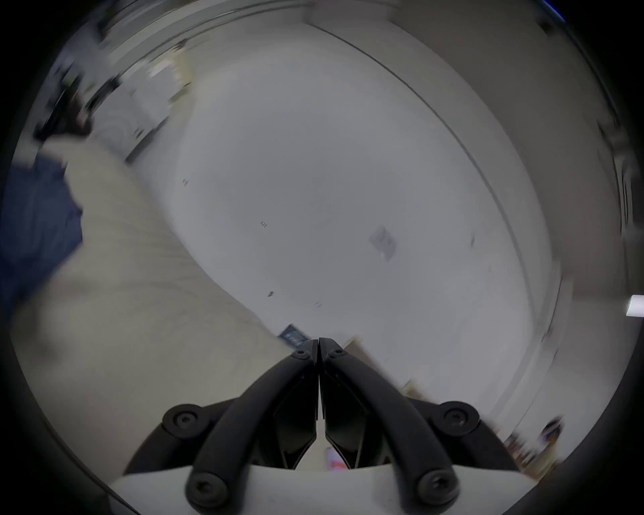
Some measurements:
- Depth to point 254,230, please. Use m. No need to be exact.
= 1.1
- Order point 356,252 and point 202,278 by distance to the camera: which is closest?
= point 202,278
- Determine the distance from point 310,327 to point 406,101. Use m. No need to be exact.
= 2.3
